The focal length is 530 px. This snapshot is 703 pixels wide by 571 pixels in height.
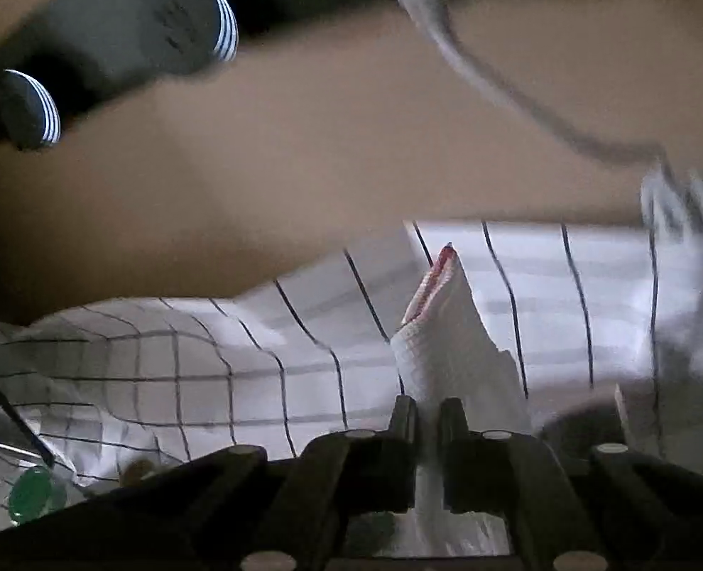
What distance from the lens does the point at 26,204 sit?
0.390 metres

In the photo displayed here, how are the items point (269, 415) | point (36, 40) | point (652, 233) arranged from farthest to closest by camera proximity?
1. point (269, 415)
2. point (36, 40)
3. point (652, 233)

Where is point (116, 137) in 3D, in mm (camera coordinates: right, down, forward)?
(-163, -99, 326)

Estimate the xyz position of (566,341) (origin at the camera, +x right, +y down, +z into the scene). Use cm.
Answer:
(14.2, 3.8, 33.0)

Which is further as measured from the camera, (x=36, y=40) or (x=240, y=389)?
(x=240, y=389)

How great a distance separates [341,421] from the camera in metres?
0.406

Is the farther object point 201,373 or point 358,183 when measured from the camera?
point 201,373

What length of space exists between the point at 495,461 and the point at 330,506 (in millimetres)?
33

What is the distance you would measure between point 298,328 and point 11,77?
26.6cm

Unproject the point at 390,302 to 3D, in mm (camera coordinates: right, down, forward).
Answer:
(25, 11, 346)

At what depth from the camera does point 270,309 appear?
1.115 feet

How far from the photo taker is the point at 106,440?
1.615ft

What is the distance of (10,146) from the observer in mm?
349

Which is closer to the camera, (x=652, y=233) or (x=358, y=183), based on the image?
(x=652, y=233)

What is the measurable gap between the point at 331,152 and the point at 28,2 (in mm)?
231

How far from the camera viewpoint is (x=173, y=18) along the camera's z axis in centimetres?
22.8

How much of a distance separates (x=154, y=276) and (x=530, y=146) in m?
0.302

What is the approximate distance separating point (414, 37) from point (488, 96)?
49mm

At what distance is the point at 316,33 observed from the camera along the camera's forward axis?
251 millimetres

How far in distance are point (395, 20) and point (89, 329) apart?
0.373 m

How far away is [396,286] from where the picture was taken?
340 mm

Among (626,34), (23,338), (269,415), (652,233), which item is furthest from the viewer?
(23,338)

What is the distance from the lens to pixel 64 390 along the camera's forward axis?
507 mm
